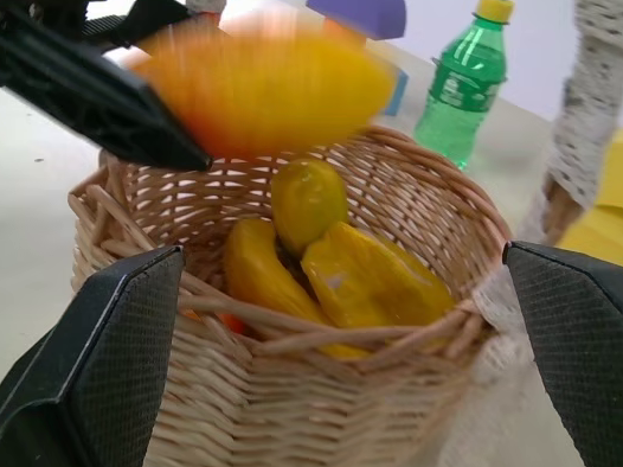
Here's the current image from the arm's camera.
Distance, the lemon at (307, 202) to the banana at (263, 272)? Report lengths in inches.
2.0 inches
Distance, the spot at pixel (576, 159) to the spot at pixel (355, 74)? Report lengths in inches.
2.8 inches
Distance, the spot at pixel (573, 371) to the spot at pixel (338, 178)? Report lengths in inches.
8.4 inches
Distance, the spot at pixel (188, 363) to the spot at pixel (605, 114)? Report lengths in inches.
5.5 inches
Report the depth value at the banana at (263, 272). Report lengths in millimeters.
252 millimeters
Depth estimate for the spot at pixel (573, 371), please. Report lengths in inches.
3.1 inches
